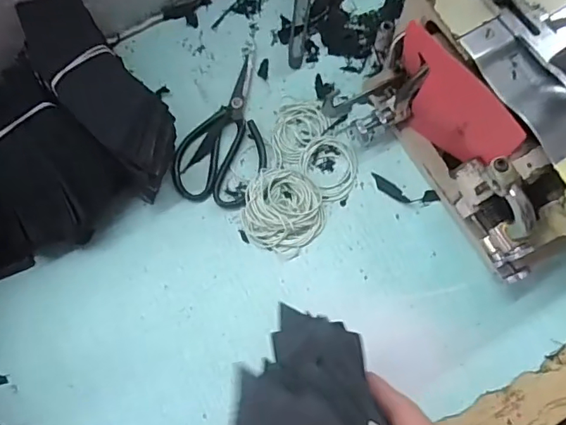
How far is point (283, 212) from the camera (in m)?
0.465
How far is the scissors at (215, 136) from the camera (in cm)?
50.3
